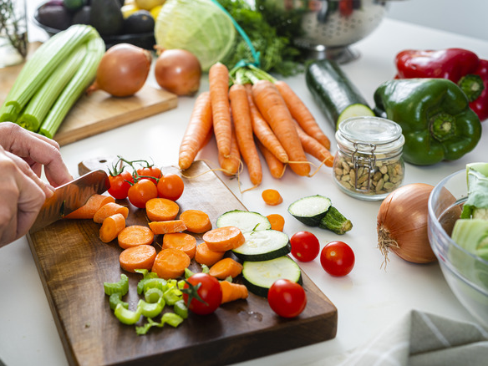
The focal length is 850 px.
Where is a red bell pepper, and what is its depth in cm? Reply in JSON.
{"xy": [449, 70], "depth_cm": 108.2}
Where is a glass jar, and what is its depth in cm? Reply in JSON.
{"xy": [368, 157], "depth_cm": 92.2}
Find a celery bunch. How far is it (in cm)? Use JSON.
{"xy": [53, 80], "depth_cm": 113.2}
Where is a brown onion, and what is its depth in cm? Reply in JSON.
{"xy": [405, 224], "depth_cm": 83.1}
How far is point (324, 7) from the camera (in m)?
1.215
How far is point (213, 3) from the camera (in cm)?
129.3
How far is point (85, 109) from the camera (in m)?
1.143
